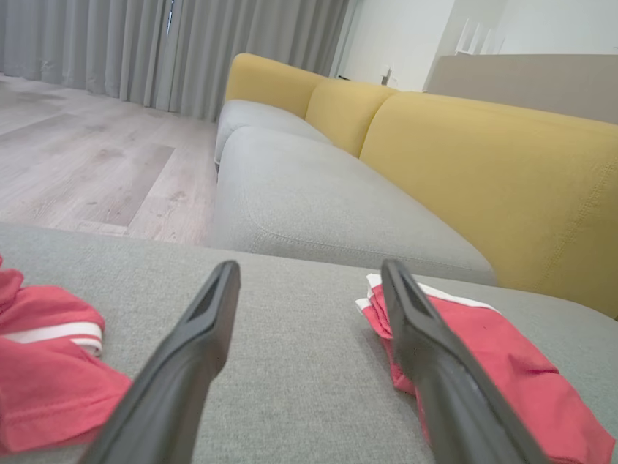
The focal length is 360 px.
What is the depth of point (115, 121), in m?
2.370
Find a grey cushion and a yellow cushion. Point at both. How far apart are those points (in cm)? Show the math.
Grey cushion: at (309, 207), depth ≈ 68.3 cm
Yellow cushion: at (559, 189), depth ≈ 70.5 cm
Gap across the image ≈ 50.3 cm
Depth gap = 70.5 − 68.3 = 2.2 cm
Total distance = √(gap across the image² + depth gap²) = √(50.3² + 2.2²) = 50.3 cm
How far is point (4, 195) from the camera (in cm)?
109.8
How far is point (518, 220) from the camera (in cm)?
77.9
